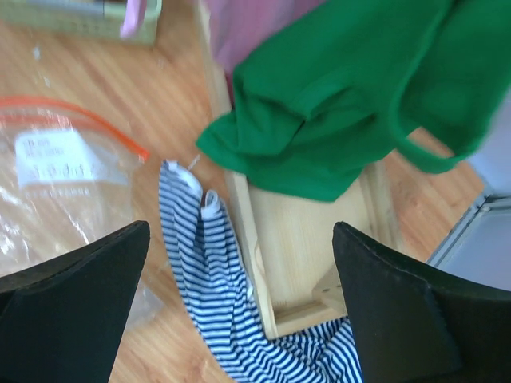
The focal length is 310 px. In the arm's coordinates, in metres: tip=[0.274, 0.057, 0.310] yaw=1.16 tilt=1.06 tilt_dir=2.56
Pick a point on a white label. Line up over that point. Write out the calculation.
White label: pixel (53, 155)
Spot straight below the gripper: (187, 238)
Offset right in the image ≈ -0.146 m
Offset up in the image ≈ 0.082 m
Image right, in the arm's axes = (cos(yaw), sin(yaw)) = (cos(1.16), sin(1.16)) = (0.399, 0.917)
Image up, in the arm's axes = (-sin(yaw), cos(yaw)) = (-0.917, 0.399)
Move = offset right × image right + offset up × image up = -0.146 × (0.399, 0.917) + 0.082 × (-0.917, 0.399) = (-0.133, -0.101) m
New position = tip + move = (0.274, 0.057) + (-0.133, -0.101) = (0.141, -0.044) m
Distance to move = √((-0.133)² + (-0.101)²) = 0.167 m
Lined up before the move (within 0.02 m)? 0.167 ≥ 0.02, so no
